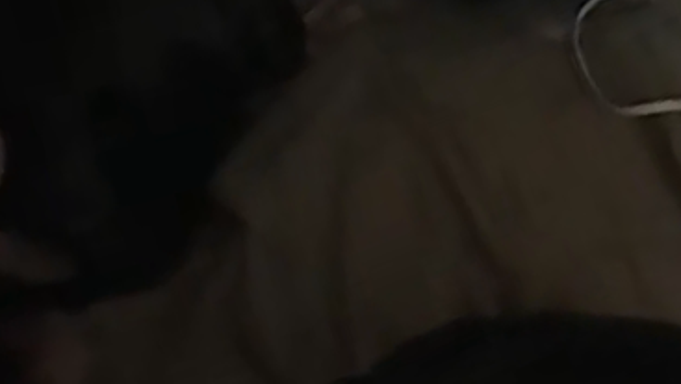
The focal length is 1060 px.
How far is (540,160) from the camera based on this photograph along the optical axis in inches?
33.04

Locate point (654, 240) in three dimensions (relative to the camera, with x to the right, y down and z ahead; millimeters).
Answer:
(244, 38, 806)

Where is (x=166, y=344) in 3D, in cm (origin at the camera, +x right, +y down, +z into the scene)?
(-13.9, 12.2, 86.5)

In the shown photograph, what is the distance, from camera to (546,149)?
0.842 metres

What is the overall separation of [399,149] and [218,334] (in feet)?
0.686

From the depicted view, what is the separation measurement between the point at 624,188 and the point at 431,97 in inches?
6.87

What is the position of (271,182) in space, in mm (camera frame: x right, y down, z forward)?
(-56, -8, 873)

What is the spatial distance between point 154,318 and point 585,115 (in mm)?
387

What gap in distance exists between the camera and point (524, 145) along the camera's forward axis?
0.845 meters

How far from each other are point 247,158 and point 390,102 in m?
0.126

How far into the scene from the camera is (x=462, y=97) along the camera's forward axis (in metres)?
0.866

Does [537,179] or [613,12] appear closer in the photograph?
[537,179]

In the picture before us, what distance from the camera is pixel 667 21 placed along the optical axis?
3.005ft

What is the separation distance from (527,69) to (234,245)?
0.925ft

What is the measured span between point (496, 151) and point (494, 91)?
0.053m

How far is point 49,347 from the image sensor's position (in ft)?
2.851

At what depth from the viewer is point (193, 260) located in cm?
87.1

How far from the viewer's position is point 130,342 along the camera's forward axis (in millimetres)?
872

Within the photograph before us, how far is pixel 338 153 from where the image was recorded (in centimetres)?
87.1
